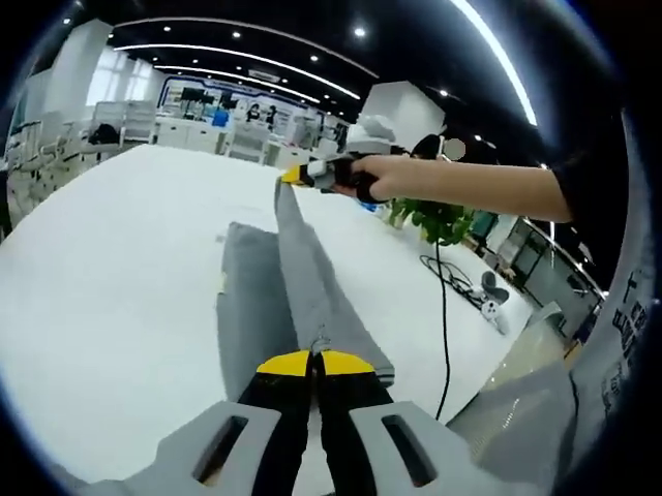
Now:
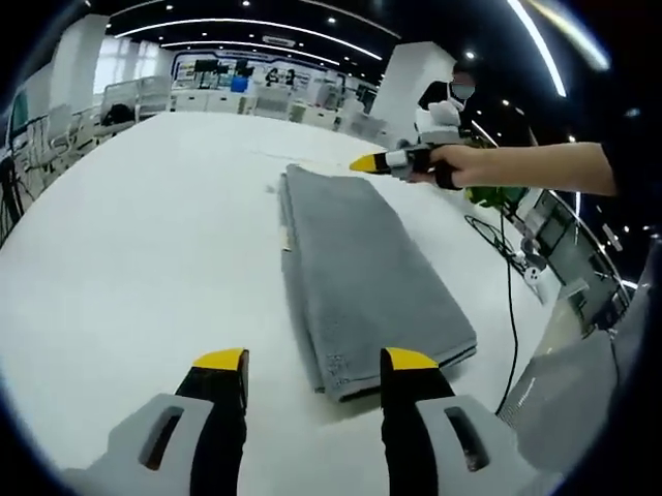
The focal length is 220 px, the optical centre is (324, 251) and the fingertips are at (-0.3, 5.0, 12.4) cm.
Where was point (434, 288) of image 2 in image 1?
[352, 327]
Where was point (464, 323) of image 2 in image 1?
[381, 358]
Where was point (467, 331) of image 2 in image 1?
[382, 363]
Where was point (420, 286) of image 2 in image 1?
[337, 325]
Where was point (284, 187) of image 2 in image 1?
[232, 238]
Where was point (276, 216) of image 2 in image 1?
[220, 263]
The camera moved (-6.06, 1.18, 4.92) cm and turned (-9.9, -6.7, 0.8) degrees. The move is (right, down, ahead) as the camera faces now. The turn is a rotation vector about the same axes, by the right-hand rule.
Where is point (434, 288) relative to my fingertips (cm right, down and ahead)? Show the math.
In image 1: (352, 327)
Lens distortion: too large to triangulate
Depth ≈ 22.2 cm
Right of the camera ≈ 12.5 cm
Down from the camera ≈ 4.2 cm
From the fingertips = (right, down, depth) - fingertips = (12.5, 4.2, 22.2) - (-0.3, 5.0, 12.4) = (12.8, -0.8, 9.8) cm
Between the fingers? no
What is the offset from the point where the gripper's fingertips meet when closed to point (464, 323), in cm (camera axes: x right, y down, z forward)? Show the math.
In image 1: (381, 358)
Lens distortion: too large to triangulate
Depth ≈ 18.8 cm
Right of the camera ≈ 14.9 cm
Down from the camera ≈ 7.7 cm
From the fingertips = (right, down, depth) - fingertips = (14.9, 7.7, 18.8) - (-0.3, 5.0, 12.4) = (15.2, 2.7, 6.4) cm
Between the fingers? no
